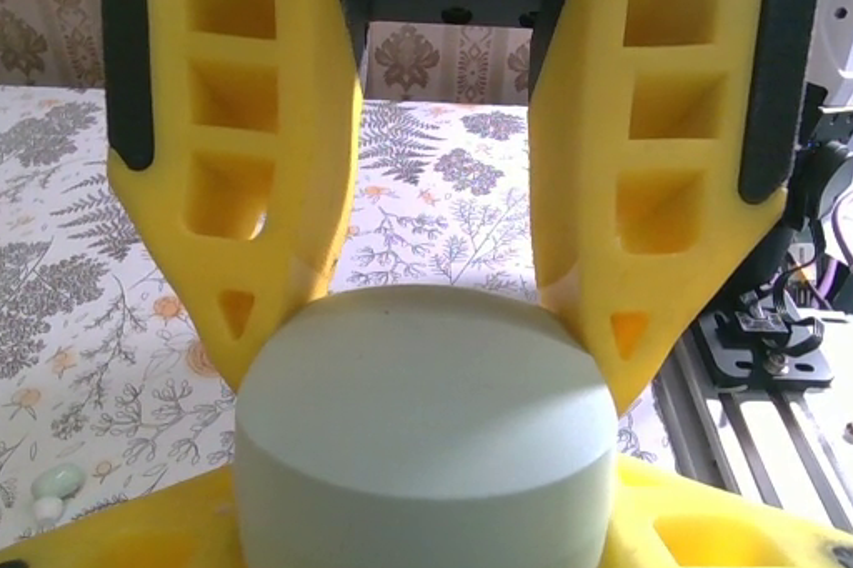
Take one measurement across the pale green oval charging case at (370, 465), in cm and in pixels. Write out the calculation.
Actual size ≈ 3.7 cm
Opposite edges: (234, 465), (613, 465)
Size in pixels = 613 - 234 = 379 px
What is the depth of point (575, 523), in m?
0.060
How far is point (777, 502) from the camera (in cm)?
32.0
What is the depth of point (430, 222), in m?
0.495
